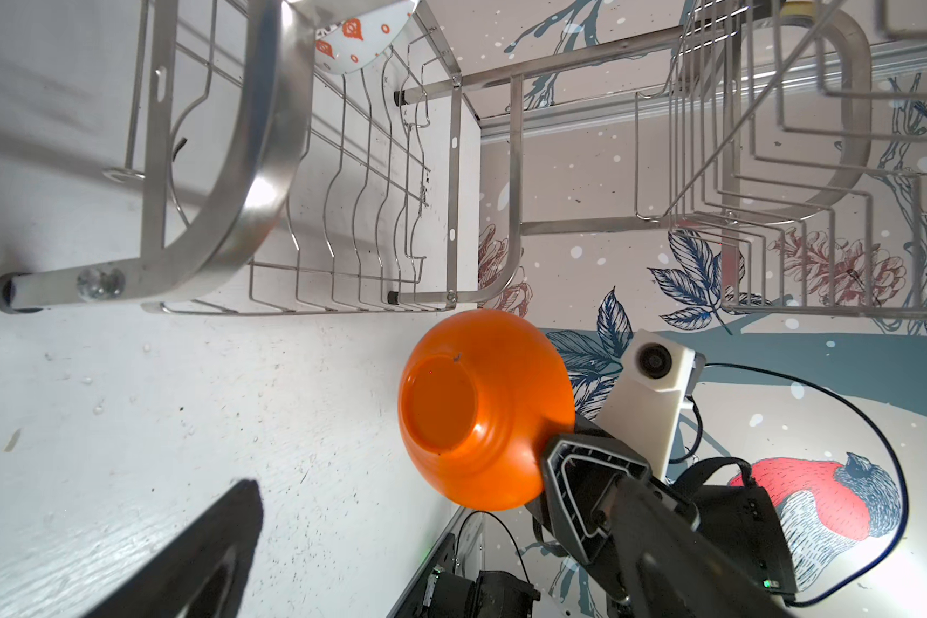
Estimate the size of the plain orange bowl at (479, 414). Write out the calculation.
Physical span ≈ 8.1 cm
Edge pixels: (405, 367), (546, 440)
Span in the image = √((546 - 405)² + (440 - 367)²) = 159 px
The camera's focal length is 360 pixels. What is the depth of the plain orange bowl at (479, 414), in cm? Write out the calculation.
Depth = focal length · physical span / span in the image = 360 · 8.1 / 159 = 18.3 cm
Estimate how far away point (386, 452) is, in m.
0.43
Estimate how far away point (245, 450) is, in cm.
25.1
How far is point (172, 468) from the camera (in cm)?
20.7
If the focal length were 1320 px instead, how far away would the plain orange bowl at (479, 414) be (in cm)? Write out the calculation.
Depth = focal length · physical span / span in the image = 1320 · 8.1 / 159 = 67.2 cm
